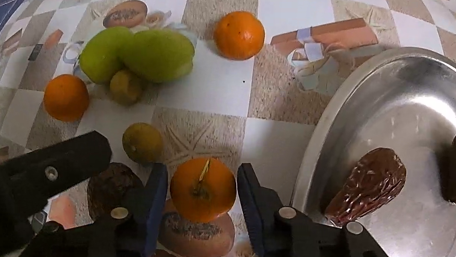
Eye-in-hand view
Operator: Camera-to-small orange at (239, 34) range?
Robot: 145 mm
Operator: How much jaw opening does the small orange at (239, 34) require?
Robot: 35 mm
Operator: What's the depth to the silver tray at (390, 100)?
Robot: 125 mm
